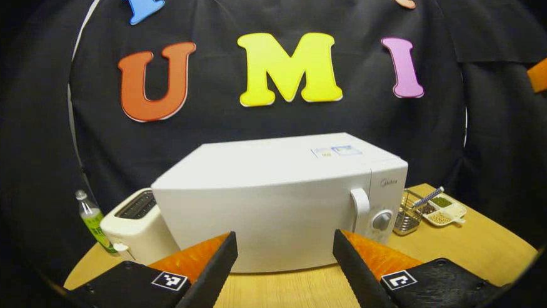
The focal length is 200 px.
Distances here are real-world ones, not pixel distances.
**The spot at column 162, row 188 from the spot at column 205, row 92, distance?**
about 16.9 inches

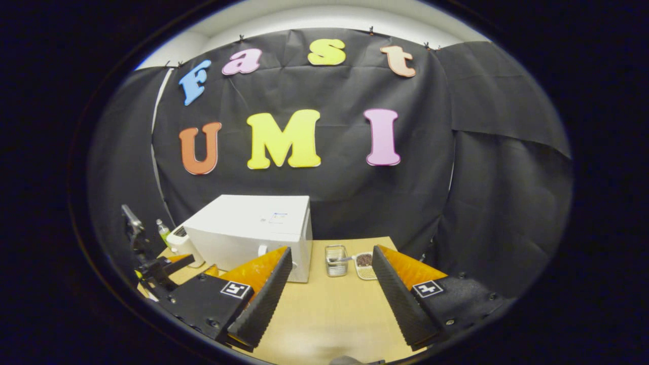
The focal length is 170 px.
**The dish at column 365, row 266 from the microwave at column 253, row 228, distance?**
about 16.5 inches

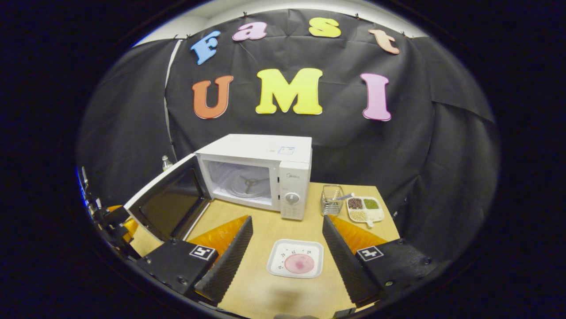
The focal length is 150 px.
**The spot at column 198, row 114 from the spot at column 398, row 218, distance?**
about 64.5 inches

